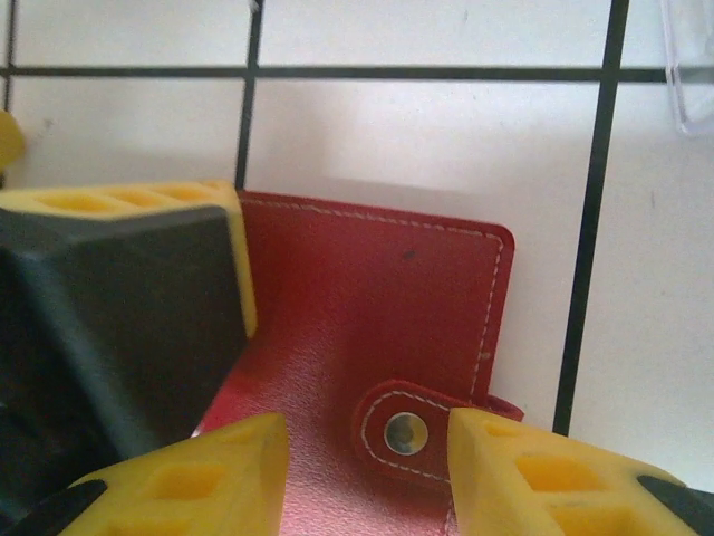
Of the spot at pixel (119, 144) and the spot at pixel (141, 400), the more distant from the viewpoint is the spot at pixel (119, 144).
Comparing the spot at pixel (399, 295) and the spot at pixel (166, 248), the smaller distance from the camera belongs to the spot at pixel (166, 248).
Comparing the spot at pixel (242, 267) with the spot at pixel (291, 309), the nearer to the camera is the spot at pixel (242, 267).
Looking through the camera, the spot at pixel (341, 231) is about eleven centimetres away.
